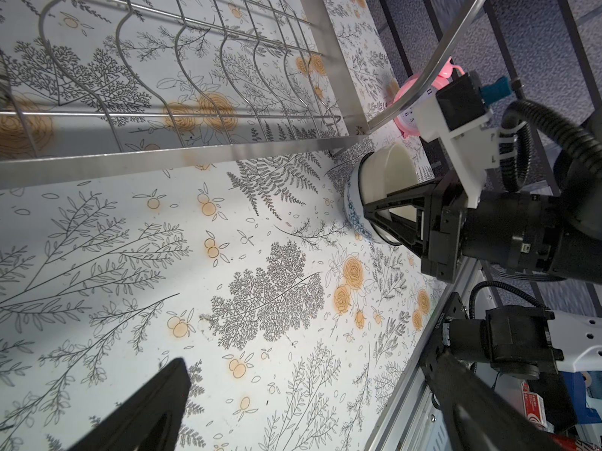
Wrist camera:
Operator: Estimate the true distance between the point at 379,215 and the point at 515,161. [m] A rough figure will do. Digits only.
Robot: 0.13
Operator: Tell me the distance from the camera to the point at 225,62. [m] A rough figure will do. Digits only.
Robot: 0.28
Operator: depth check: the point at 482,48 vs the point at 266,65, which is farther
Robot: point at 482,48
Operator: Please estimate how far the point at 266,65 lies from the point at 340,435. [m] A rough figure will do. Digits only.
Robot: 0.41
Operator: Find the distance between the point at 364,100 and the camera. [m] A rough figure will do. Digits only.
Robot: 0.46
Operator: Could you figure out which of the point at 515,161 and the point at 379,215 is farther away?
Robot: point at 379,215
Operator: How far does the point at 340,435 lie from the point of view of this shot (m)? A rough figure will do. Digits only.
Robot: 0.26
